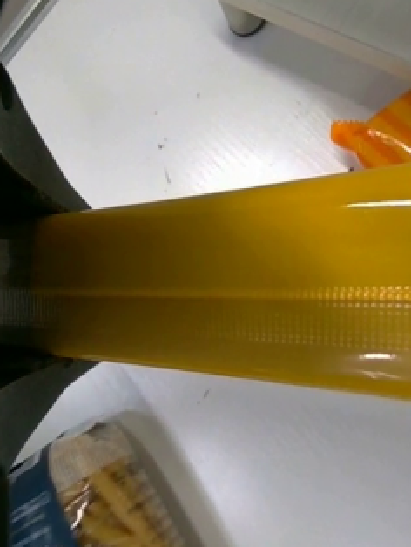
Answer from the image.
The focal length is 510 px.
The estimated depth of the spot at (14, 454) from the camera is 7.9 cm.
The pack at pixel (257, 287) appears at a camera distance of 8.3 cm.
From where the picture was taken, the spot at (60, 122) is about 38.6 cm away.
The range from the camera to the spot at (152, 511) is 28.1 cm.
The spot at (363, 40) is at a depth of 25.4 cm.
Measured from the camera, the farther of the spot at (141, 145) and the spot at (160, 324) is the spot at (141, 145).
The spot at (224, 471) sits 31.0 cm from the camera.
